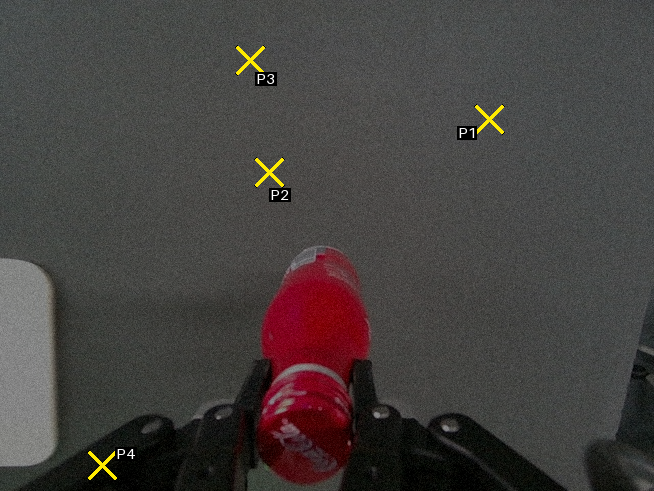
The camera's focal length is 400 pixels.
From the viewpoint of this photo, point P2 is 0.46 metres away.
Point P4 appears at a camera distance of 0.09 metres.
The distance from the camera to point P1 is 0.48 metres.
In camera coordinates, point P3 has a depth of 0.44 metres.
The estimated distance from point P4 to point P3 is 0.43 metres.
